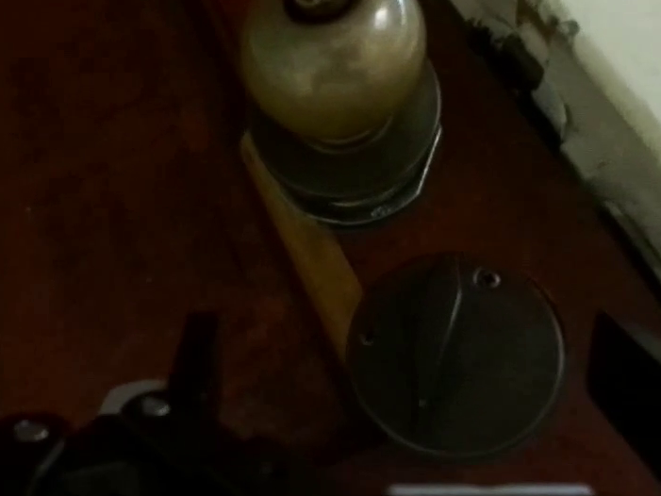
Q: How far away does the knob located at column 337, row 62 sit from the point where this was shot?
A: 186 millimeters
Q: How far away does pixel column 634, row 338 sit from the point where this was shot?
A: 146 millimeters
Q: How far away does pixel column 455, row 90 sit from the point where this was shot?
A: 256 millimeters
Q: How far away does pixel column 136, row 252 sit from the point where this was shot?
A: 267 millimeters
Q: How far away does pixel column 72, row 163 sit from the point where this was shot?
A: 289 millimeters
